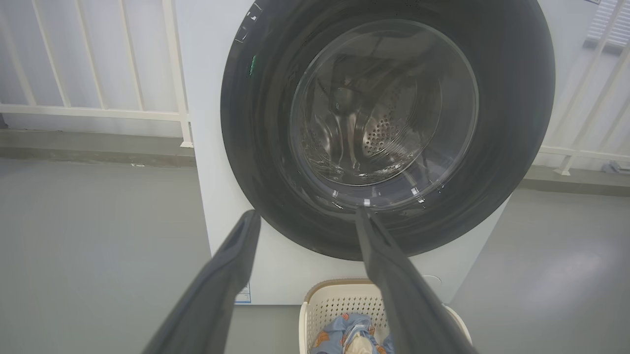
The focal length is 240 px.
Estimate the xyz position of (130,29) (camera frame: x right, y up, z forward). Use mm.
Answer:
(-807, 705, 994)

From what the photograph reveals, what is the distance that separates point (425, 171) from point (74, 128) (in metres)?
1.748

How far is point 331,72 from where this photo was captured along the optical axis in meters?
0.360

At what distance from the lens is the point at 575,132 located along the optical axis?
138.3cm

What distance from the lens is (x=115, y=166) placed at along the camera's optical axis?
3.859ft

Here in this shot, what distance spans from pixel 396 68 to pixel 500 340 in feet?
2.266

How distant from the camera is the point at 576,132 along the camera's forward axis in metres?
1.380

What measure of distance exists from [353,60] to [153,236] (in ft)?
2.643

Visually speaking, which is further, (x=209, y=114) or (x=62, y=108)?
(x=62, y=108)

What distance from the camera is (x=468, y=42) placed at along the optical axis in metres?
0.312

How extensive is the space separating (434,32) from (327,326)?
0.585m

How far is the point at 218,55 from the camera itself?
322 mm

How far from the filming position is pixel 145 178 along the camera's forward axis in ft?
3.614

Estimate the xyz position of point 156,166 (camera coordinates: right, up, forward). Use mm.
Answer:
(-822, 122, 1220)

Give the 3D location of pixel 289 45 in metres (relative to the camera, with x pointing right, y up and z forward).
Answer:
(-0.035, 0.188, 0.306)

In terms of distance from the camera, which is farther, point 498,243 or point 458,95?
point 498,243

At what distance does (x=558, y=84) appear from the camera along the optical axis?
36.7cm

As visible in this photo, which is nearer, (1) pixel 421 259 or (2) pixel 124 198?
(1) pixel 421 259

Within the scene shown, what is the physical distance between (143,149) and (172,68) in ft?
1.428

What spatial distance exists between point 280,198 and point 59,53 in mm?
1395

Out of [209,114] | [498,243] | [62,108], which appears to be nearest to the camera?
[209,114]

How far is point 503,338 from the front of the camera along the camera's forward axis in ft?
1.921

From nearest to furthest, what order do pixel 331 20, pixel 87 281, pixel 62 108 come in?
pixel 331 20 → pixel 87 281 → pixel 62 108
